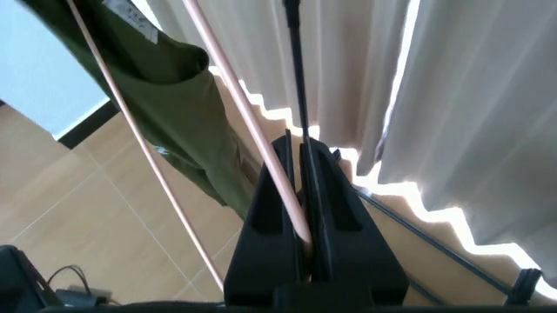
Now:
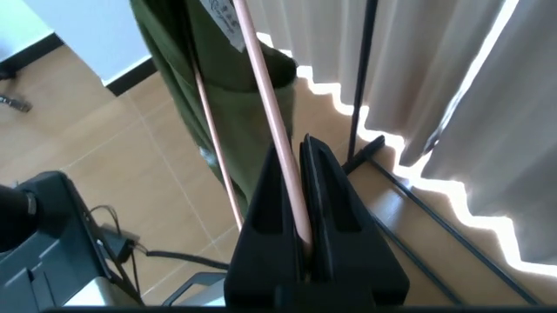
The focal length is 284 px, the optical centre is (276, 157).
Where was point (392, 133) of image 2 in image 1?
[345, 146]
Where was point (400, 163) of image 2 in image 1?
[357, 174]
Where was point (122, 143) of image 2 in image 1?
[82, 197]
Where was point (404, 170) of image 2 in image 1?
[362, 180]
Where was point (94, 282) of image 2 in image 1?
out of view
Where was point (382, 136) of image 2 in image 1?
[337, 150]
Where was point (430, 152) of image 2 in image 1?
[381, 158]
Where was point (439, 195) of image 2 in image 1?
[397, 197]
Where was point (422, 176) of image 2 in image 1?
[379, 182]
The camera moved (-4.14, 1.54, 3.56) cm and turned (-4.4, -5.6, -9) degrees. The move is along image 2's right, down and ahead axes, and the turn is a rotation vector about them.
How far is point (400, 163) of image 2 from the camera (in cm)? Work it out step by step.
Same point in image 1: (357, 174)
Lens distortion: small
Without the rotation = (357, 174) rotated by (4.4, 5.6, 9) degrees = (385, 167)
Shift in x = 385 - 400 = -15 px
Pixels from centre = 385 - 276 = 109 px
Depth = (focal length * move right - pixels from centre * move ahead) / shift = (284 * (-4.14) - 109 * 3.56) / (-15) = (-1175.76 - 388.04) / (-15) = -1563.8 / (-15) = 104.3 cm
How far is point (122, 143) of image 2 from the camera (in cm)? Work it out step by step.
Same point in image 1: (82, 197)
Lens distortion: small
Without the rotation = (82, 197) rotated by (4.4, 5.6, 9) degrees = (119, 147)
Shift in y = 147 - 143 = 4 px, too small to triangulate
Estimated depth ≈ 144.6 cm
